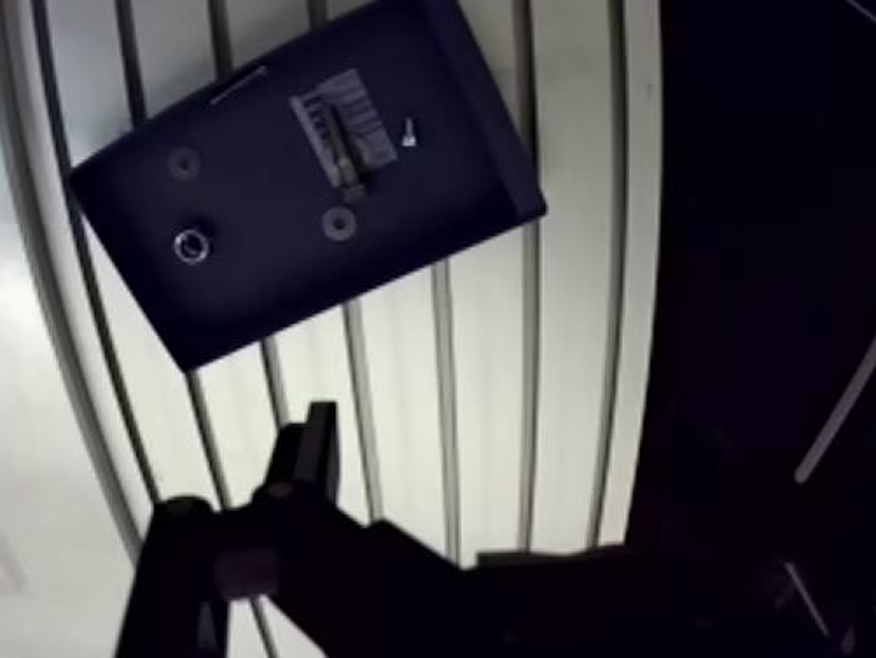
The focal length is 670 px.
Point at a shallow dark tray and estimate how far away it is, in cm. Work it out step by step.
Pixel: (451, 139)
Edge pixels: (250, 64), (355, 297)
Apparent size = sqrt((355 - 250)^2 + (297 - 64)^2) = 256 px
Real size ≈ 12.8 cm
Depth = focal length * real size / apparent size = 670 * 12.8 / 256 = 33.5 cm
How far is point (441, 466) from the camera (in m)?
0.414
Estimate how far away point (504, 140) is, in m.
0.299
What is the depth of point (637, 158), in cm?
33.1
